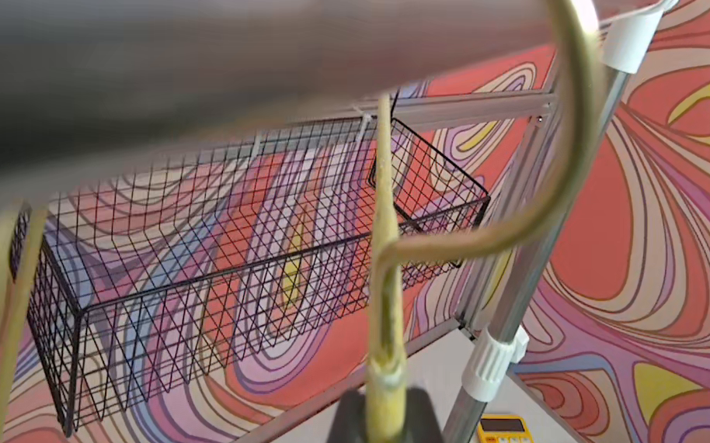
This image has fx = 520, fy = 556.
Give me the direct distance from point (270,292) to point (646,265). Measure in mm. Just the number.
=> 574
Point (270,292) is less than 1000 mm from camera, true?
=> yep
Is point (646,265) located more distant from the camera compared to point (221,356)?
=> yep
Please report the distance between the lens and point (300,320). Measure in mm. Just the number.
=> 744
